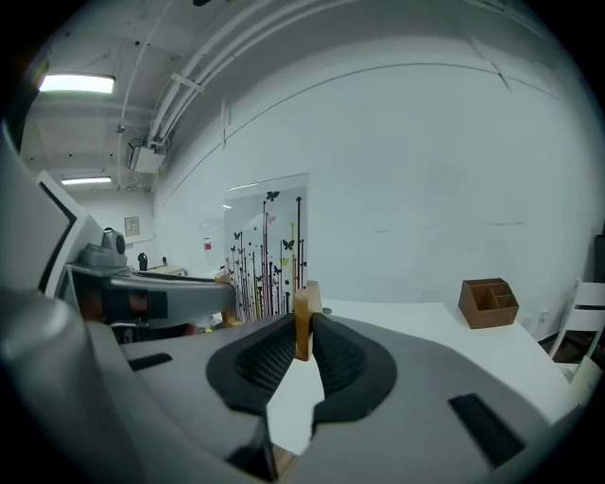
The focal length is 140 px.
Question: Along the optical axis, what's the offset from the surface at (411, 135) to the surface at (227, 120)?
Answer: Roughly 589 millimeters.

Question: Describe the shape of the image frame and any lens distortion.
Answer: The picture has a wide fisheye look, with curved lines and dark, rounded corners.

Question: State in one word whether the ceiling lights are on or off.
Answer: On

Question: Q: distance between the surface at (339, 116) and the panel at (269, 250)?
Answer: 997 millimeters

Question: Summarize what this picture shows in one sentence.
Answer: A gripper with black ribbed fingers holds a piece of wood near a white table with a brown compartmented organizer, in a white-walled room with a clear panel decorated with butterflies and colourful stems.

